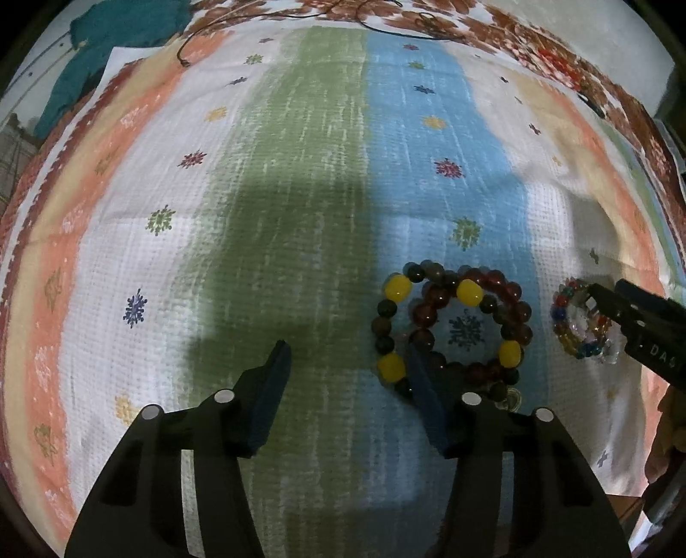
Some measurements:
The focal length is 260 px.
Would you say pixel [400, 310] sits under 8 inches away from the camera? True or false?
True
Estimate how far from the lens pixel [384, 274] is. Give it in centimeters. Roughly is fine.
Roughly 13 centimeters
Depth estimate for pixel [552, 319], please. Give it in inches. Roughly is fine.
Roughly 5 inches
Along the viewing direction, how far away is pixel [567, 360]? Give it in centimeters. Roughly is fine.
Roughly 12 centimeters
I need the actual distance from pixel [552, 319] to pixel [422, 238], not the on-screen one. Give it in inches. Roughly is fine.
Roughly 4 inches
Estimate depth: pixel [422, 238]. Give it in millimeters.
Roughly 143 millimeters
